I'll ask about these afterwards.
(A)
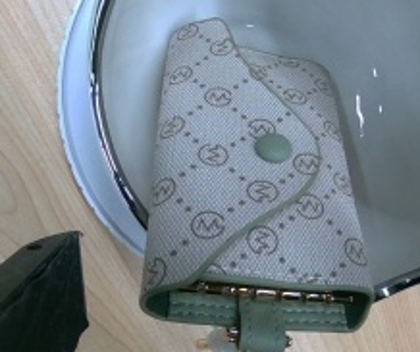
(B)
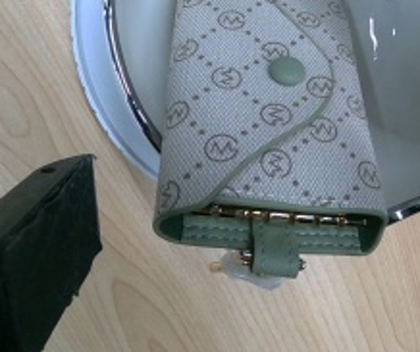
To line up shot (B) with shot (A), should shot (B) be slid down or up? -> Down.
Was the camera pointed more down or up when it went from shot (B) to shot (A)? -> Up.
